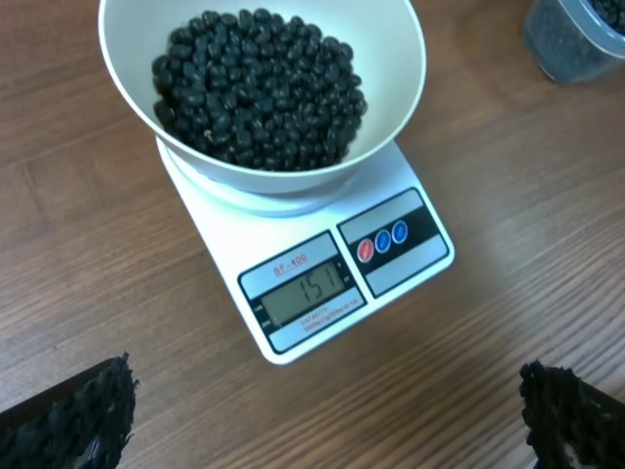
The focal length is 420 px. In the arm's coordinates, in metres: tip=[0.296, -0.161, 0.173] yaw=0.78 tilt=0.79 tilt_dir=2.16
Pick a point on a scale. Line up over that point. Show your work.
Scale: pixel (326, 252)
Going straight down, the gripper lands at: (282, 375)
Error right in the picture ~ 0.023 m
Error up in the picture ~ 0.077 m
Picture right, in the arm's axes = (cos(yaw), sin(yaw)) = (cos(0.78), sin(0.78)) = (0.711, 0.703)
Picture up, in the arm's axes = (-sin(yaw), cos(yaw)) = (-0.703, 0.711)
Move = error right * picture right + error up * picture up = 0.023 * (0.711, 0.703) + 0.077 * (-0.703, 0.711) = (-0.038, 0.071) m
Goal = tip + move = (0.296, -0.161) + (-0.038, 0.071) = (0.258, -0.090) m
Length of the move = sqrt((-0.038)**2 + 0.071**2) = 0.081 m
Lined up before the move (within 0.02 m)? 0.081 >= 0.02, so no
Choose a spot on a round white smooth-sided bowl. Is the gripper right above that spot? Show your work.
Round white smooth-sided bowl: pixel (374, 25)
Going straight down, the gripper lands at: (282, 375)
Error right in the picture ~ 0.041 m
Error up in the picture ~ 0.214 m
Picture right, in the arm's axes = (cos(yaw), sin(yaw)) = (cos(0.78), sin(0.78)) = (0.711, 0.703)
Picture up, in the arm's axes = (-sin(yaw), cos(yaw)) = (-0.703, 0.711)
Move = error right * picture right + error up * picture up = 0.041 * (0.711, 0.703) + 0.214 * (-0.703, 0.711) = (-0.121, 0.181) m
Goal = tip + move = (0.296, -0.161) + (-0.121, 0.181) = (0.175, 0.020) m
Length of the move = sqrt((-0.121)**2 + 0.181**2) = 0.218 m
Lined up (within 0.02 m)? 0.218 >= 0.02, so no
